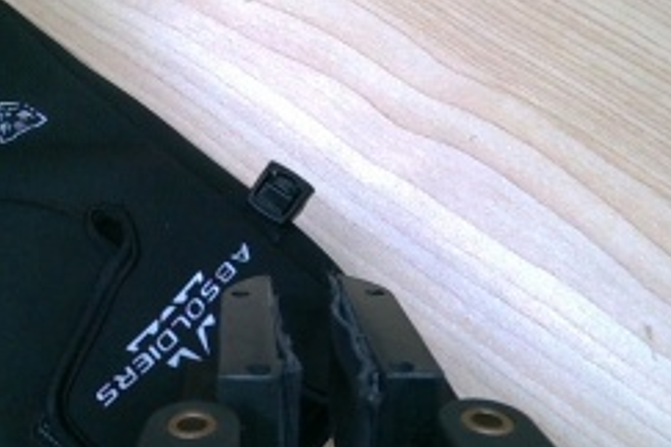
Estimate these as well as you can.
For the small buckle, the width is 14 mm.
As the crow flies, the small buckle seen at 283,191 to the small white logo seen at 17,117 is 78 mm.
